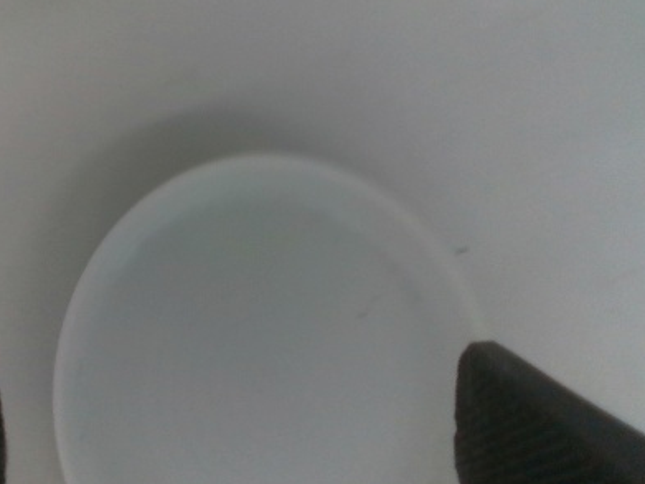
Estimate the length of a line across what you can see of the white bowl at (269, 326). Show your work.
Real span ≈ 19.6 cm
Edges: (61, 335), (484, 335)
Apparent span = 484 − 61 = 423 px
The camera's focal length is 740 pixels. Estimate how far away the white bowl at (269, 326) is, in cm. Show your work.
Distance from the camera = focal length × real span / apparent span = 740 × 19.6 / 423 = 34.3 cm
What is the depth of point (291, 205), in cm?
35.0
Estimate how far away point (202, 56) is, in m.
0.36
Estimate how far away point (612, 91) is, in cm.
43.3
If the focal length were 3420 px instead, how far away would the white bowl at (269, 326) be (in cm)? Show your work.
Distance from the camera = focal length × real span / apparent span = 3420 × 19.6 / 423 = 158.5 cm
